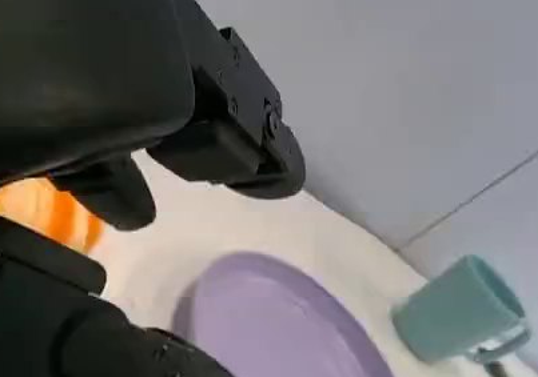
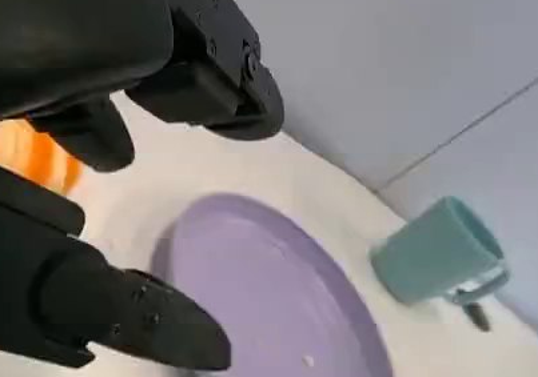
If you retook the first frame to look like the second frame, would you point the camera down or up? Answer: down
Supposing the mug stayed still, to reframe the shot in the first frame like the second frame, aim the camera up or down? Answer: down
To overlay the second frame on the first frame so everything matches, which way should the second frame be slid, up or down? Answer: down
